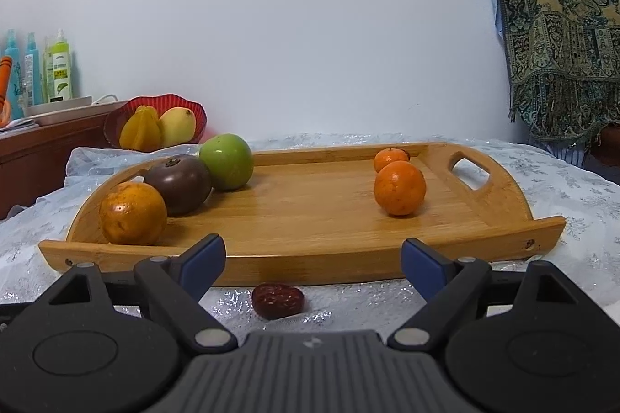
If I'm looking through this camera, how far away is the red date located at (273, 300)? Answer: 17.0 centimetres
If I'm looking through this camera, how far away is the wooden tray located at (306, 222)? Answer: 26.8 centimetres
If I'm looking through this camera, how far away is the orange located at (400, 187)? Answer: 25.0 centimetres
